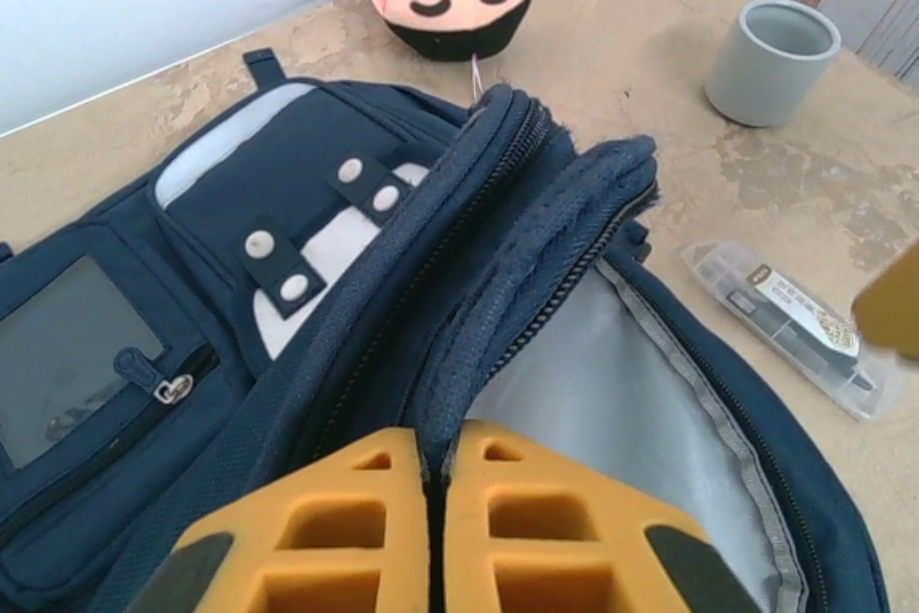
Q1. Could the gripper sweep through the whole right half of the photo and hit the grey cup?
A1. yes

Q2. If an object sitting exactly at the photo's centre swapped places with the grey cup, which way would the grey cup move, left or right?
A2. left

